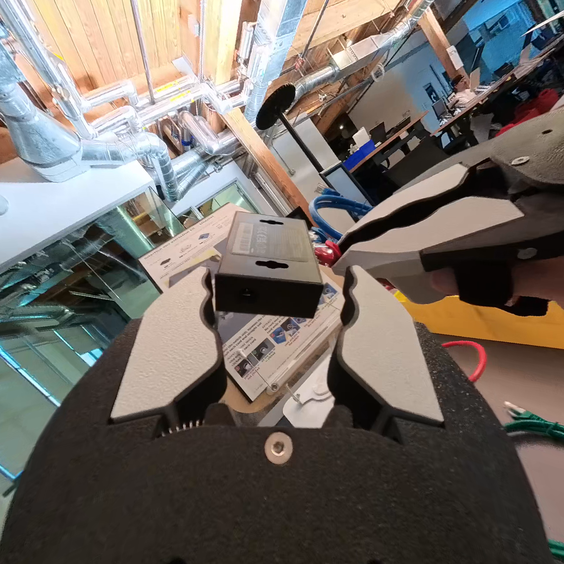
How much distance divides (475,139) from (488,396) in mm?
4726

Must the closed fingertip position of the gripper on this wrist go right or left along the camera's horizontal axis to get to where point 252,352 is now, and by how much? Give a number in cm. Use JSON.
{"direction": "left", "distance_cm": 5.5}

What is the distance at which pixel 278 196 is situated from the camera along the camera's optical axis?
496.8cm

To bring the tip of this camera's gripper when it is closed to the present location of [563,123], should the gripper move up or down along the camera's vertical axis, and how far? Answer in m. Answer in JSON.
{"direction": "up", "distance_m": 0.068}

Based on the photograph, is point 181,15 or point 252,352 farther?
point 181,15

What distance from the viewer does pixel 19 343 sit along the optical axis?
4.40 meters

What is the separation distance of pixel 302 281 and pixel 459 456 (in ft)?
0.26

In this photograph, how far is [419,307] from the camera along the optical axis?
444mm

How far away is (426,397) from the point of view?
64 mm

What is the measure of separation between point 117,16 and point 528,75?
5462 millimetres

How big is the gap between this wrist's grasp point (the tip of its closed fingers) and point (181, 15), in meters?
3.69

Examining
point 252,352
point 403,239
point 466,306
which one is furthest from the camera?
point 252,352

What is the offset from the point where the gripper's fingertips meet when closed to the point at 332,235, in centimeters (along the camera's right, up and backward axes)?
(4.1, 2.8, -4.2)

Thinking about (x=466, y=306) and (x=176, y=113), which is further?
(x=176, y=113)

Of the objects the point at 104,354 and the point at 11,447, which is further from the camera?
the point at 11,447

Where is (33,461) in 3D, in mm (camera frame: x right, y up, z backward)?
(-52, -38, -50)

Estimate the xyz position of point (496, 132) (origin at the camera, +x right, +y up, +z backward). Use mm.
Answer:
(3659, 2549, -4030)

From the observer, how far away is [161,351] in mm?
75

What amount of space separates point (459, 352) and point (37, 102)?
363.0 cm

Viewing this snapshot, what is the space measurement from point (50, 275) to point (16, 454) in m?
2.32

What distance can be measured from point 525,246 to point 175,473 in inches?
5.39

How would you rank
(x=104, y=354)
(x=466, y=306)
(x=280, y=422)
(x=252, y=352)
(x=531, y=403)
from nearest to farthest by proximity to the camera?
1. (x=104, y=354)
2. (x=531, y=403)
3. (x=466, y=306)
4. (x=252, y=352)
5. (x=280, y=422)

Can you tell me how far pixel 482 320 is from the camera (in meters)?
0.36

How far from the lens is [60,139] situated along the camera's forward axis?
6.471 feet

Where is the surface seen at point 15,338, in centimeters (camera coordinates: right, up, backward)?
(-495.5, -105.2, -440.3)

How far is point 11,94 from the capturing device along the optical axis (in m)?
1.54

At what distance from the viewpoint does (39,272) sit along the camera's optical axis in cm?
336.7
